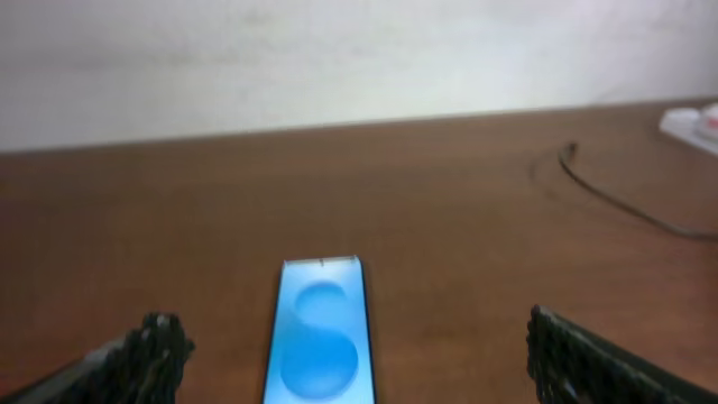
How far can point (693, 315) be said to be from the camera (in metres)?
0.288

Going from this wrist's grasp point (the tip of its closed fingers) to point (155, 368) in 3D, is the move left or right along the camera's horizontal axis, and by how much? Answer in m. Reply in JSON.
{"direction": "left", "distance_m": 0.045}

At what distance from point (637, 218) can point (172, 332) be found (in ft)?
1.507

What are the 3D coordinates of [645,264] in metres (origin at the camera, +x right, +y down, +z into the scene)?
(0.265, 0.057, 0.335)

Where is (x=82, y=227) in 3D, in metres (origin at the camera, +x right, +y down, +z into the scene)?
(-0.310, 0.027, 0.405)

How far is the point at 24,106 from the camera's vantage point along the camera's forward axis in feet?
1.775

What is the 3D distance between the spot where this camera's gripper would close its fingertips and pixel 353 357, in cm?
18.9

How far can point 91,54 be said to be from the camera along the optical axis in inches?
20.19

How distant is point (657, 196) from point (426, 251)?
0.294 metres

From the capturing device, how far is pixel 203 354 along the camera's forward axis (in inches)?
10.73

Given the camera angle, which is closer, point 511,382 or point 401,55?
point 511,382

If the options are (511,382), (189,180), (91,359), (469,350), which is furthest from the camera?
(189,180)

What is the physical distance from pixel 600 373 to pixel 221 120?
61.0 cm

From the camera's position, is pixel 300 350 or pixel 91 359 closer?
pixel 91 359

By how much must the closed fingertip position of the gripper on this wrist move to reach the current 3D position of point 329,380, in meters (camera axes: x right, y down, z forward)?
(-0.020, 0.090, 0.157)

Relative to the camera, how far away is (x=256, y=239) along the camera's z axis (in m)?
0.379

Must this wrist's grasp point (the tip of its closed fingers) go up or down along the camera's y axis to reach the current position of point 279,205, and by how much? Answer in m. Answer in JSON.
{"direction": "up", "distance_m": 0.030}

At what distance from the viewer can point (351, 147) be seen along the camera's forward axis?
21.35 inches

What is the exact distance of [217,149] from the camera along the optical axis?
0.552 m

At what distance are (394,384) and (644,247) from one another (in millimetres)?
286

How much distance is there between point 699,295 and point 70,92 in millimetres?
793

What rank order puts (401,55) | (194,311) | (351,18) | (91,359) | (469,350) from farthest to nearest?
1. (401,55)
2. (351,18)
3. (194,311)
4. (469,350)
5. (91,359)

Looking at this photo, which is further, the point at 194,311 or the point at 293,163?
the point at 293,163

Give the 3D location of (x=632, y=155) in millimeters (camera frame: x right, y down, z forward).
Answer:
(380, -66, 503)

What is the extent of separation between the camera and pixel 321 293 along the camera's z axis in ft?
1.038

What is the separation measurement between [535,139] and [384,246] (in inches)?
13.06

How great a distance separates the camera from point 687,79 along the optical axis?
0.650m
